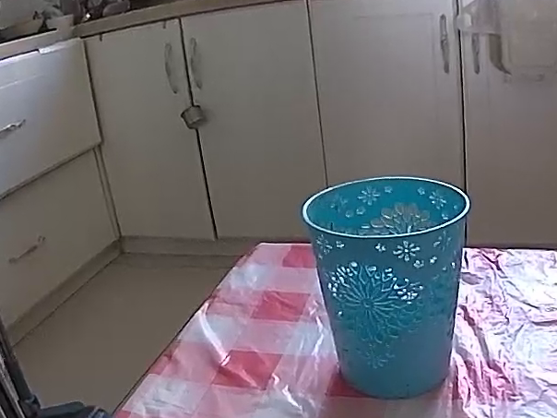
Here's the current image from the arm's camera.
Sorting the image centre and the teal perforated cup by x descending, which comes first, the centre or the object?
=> the object
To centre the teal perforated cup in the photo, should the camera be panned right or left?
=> right
